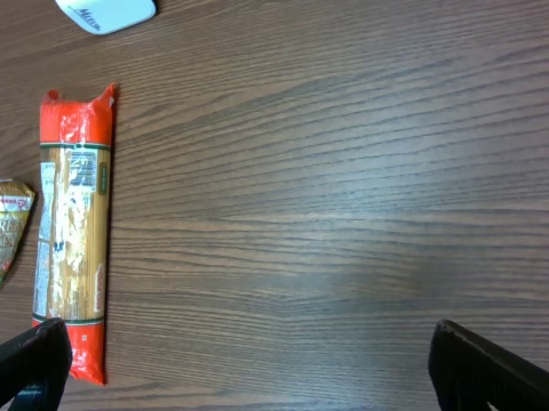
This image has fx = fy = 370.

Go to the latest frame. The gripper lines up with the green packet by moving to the left.
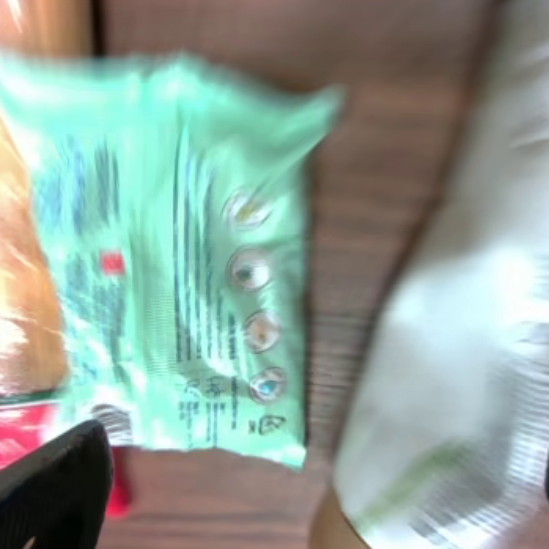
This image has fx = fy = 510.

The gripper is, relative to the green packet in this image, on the right.
